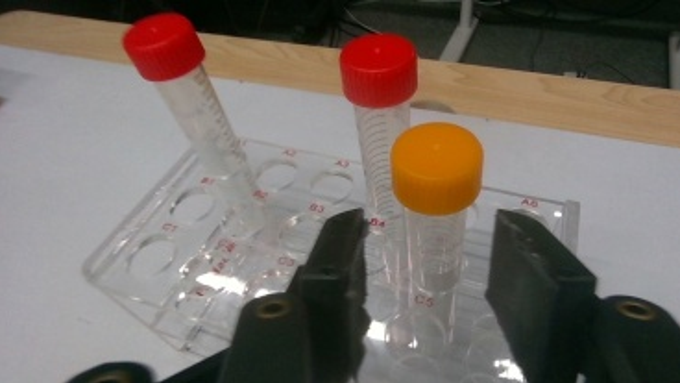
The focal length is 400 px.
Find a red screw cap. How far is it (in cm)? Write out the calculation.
Location: (163, 45)
Edge pixels: (133, 61), (194, 31)
Size in pixels = sqrt((194 - 133)^2 + (61 - 31)^2) = 68 px
True size: about 2.0 cm
Depth = focal length * true size / size in pixels = 400 * 2.0 / 68 = 11.8 cm
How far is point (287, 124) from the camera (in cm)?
29.1
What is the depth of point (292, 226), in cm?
14.5
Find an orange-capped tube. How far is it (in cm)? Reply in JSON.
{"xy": [437, 150], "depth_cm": 8.8}
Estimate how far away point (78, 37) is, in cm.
44.0
